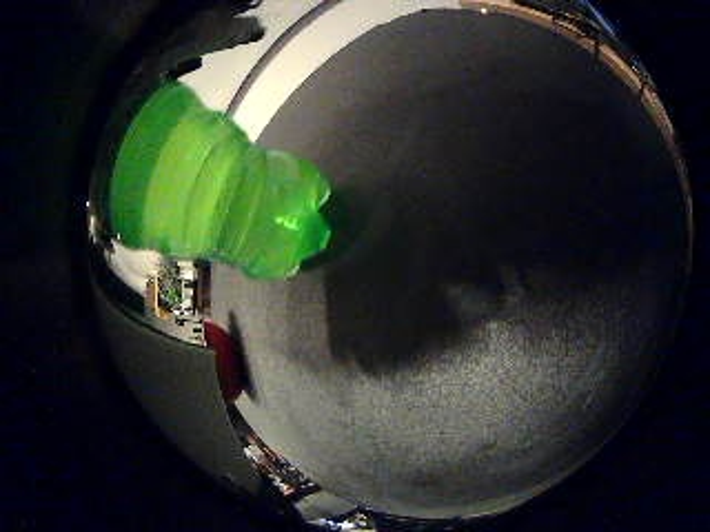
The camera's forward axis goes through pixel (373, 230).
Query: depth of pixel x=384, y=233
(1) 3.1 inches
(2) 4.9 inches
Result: 1
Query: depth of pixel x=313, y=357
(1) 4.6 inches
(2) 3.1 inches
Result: 2
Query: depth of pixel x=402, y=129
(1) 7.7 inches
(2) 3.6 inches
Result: 2
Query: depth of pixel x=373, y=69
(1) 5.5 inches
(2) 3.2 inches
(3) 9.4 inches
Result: 1
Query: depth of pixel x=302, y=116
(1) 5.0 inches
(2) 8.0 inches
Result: 2
